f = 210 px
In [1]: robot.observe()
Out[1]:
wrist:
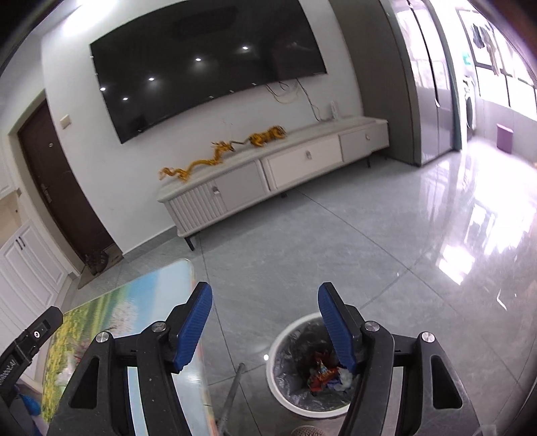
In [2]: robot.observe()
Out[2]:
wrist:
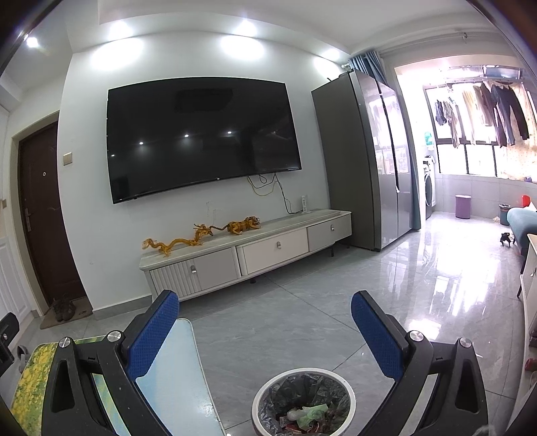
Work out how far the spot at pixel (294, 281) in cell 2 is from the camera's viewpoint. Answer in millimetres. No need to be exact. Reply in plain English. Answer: Around 1517 mm.
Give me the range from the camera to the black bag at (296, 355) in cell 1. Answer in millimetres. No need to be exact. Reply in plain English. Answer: I'd estimate 427 mm.
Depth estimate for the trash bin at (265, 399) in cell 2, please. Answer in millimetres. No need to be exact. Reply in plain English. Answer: Depth: 393 mm.
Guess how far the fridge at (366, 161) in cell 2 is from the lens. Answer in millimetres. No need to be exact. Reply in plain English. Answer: Depth: 1574 mm.
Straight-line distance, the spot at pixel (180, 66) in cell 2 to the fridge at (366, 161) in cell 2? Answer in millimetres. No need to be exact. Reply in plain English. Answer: Roughly 1797 mm in a straight line.
